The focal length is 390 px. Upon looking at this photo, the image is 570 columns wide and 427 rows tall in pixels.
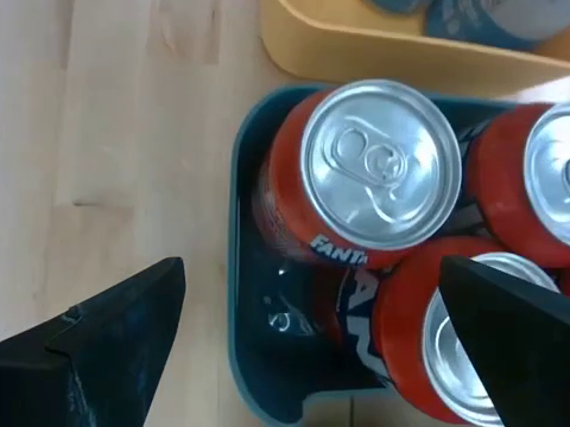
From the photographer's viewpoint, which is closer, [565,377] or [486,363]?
[565,377]

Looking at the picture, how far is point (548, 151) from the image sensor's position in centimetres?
13.3

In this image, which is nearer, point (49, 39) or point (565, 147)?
point (565, 147)

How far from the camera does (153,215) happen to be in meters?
0.22

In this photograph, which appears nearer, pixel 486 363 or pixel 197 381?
pixel 486 363

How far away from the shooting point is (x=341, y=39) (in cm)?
17.9

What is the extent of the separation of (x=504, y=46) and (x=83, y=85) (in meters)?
0.25

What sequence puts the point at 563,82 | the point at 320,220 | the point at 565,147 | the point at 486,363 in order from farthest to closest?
the point at 563,82
the point at 565,147
the point at 320,220
the point at 486,363

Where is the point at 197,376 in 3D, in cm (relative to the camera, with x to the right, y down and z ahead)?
(-5.0, 9.3, 21.9)

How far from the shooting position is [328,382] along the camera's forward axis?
191 millimetres

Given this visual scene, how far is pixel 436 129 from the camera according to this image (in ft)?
0.41

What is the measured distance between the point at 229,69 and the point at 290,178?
0.15 metres

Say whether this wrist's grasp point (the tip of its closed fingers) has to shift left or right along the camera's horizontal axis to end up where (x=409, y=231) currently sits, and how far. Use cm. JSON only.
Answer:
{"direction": "right", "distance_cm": 2.8}

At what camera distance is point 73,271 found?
0.21m

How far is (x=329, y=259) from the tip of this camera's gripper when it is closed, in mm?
20

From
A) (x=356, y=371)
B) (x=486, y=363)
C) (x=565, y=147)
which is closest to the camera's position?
(x=486, y=363)

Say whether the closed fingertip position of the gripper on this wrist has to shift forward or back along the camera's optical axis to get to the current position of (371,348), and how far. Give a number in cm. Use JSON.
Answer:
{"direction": "forward", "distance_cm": 3.0}

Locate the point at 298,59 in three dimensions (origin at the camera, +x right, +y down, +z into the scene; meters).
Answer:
(0.008, -0.086, 0.215)

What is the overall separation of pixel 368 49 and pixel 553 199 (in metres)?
0.11

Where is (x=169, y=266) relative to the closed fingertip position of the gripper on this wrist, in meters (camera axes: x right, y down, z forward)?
(-0.040, -0.005, -0.012)

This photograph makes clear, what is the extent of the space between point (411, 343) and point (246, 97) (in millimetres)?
177

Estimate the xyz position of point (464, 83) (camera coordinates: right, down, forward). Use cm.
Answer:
(10.8, -7.8, 22.8)

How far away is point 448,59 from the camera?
19.5 cm

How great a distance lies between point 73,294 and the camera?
21.0 centimetres

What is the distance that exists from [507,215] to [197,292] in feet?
0.54

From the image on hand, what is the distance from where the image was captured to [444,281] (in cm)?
10.6

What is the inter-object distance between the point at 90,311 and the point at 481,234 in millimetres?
132
